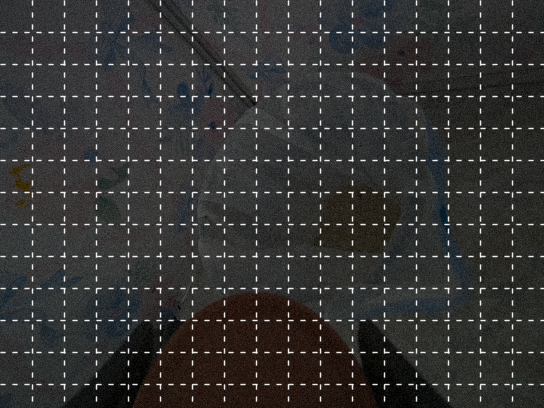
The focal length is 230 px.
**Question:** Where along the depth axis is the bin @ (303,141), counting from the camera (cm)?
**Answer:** Somewhere near 31.1 centimetres.

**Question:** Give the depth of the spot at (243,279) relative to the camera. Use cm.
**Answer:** I'd say 22.8 centimetres.

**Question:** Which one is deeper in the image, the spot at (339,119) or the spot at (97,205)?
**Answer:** The farther one is the spot at (97,205).

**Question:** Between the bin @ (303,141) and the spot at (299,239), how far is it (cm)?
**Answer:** Around 16.5 centimetres, point to point.

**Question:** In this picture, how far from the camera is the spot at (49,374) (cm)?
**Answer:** It's roughly 48.3 centimetres from the lens.

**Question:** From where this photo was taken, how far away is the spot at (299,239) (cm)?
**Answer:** Its depth is about 40.3 centimetres.

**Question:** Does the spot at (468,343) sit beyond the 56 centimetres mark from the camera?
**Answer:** nope

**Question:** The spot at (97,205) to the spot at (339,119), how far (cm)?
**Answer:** My estimate is 53.8 centimetres.

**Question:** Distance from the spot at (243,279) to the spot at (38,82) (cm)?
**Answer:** Looks like 51.8 centimetres.

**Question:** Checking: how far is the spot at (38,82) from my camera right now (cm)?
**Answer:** 40.2 centimetres, roughly.

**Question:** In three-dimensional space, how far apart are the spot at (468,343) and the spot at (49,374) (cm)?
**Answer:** Approximately 79.3 centimetres.

